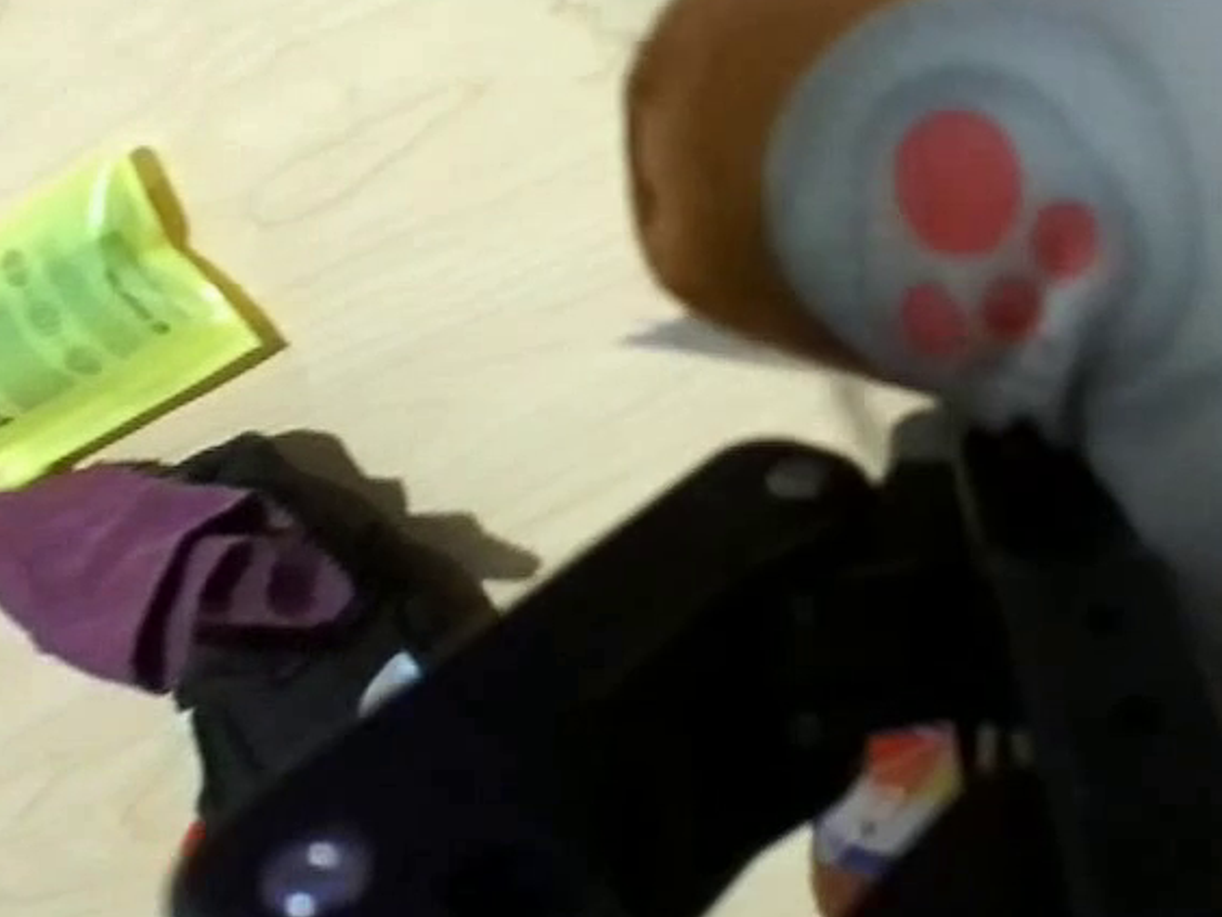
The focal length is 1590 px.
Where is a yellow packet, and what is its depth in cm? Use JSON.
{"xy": [63, 321], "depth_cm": 39.1}
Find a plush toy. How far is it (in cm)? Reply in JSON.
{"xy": [1056, 137], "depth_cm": 11.0}
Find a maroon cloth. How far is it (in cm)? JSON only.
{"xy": [122, 560], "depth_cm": 35.2}
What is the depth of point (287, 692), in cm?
38.1
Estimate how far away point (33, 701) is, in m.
0.462
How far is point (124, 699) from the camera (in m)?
0.453
